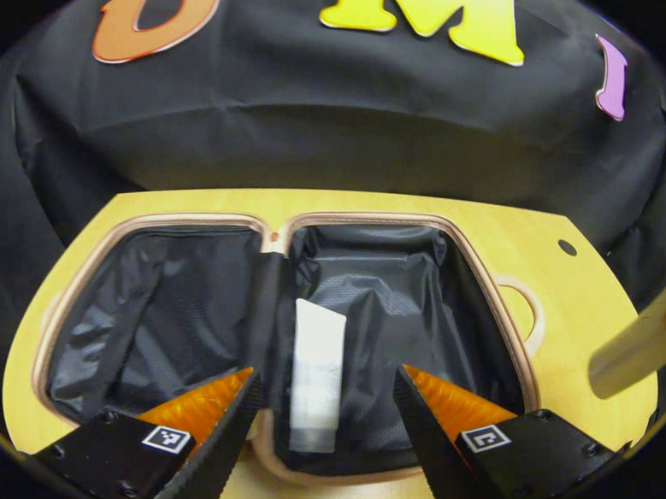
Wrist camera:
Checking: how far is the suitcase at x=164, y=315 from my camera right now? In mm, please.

208 mm or so.

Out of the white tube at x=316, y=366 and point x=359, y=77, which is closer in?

The white tube at x=316, y=366 is closest.

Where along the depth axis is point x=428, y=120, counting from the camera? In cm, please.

Point x=428, y=120 sits about 35.4 cm away.

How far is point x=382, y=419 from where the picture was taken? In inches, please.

Approximately 7.4 in.

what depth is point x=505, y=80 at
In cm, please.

About 28.6 cm.

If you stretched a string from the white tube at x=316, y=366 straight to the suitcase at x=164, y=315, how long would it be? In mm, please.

Somewhere around 148 mm.

